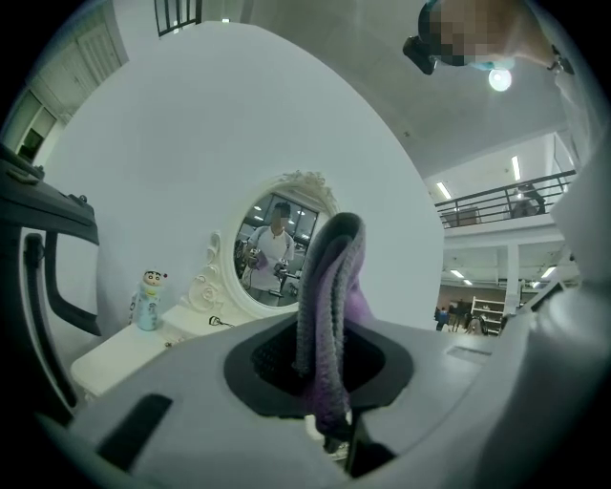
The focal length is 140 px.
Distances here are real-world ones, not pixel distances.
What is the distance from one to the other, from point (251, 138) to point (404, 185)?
1.169 meters

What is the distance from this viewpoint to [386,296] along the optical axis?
85.7cm

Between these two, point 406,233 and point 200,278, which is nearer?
point 200,278

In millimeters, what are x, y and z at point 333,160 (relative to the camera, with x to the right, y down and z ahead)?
(138, -464, 748)

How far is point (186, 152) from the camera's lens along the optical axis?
0.455 metres

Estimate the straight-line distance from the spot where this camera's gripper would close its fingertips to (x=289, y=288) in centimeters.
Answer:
57.0

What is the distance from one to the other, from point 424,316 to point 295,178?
163.6 cm

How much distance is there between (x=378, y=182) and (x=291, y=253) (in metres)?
0.755

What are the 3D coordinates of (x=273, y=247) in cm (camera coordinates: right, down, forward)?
(-16.1, 2.3, 63.6)

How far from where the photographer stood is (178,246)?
0.438m

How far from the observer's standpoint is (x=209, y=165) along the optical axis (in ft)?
1.630

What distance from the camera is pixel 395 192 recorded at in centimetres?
96.9

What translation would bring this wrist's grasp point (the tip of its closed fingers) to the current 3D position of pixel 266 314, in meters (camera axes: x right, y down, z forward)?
(-0.184, 0.246, 0.440)

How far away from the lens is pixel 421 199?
1.159 m

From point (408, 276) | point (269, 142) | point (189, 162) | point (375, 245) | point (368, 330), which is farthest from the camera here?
point (408, 276)

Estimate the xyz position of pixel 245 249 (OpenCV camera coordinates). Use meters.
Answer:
(-0.268, 0.030, 0.580)

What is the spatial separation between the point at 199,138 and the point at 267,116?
36.7cm

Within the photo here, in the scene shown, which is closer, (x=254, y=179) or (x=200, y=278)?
(x=200, y=278)

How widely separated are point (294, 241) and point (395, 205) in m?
0.802

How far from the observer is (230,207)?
52.9 cm

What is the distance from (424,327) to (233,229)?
71.70 inches

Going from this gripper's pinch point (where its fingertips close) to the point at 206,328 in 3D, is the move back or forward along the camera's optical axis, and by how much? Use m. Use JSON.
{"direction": "forward", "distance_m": 0.282}

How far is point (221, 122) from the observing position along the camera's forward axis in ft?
1.688

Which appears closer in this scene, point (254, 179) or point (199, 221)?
point (199, 221)

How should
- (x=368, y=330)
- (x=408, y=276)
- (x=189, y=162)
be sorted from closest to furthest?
(x=368, y=330), (x=189, y=162), (x=408, y=276)

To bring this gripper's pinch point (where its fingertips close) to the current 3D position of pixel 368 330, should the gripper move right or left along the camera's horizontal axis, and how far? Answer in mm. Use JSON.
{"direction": "right", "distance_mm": 26}

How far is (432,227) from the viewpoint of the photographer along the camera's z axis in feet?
4.024
